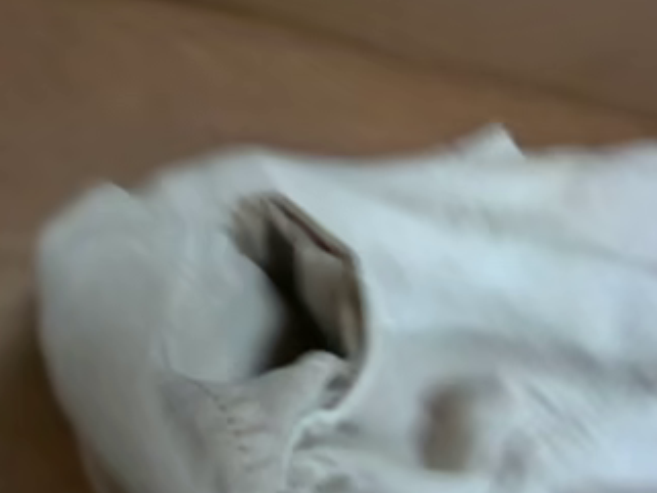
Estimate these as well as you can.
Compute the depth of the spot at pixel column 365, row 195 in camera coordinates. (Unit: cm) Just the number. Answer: 37.4
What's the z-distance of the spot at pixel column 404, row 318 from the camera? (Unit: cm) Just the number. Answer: 35.2
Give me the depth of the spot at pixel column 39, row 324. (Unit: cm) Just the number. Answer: 27.9
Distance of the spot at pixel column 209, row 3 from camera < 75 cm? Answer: yes
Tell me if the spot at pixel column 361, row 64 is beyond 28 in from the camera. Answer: no
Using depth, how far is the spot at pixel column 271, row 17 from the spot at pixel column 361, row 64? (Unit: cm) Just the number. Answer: 6.1
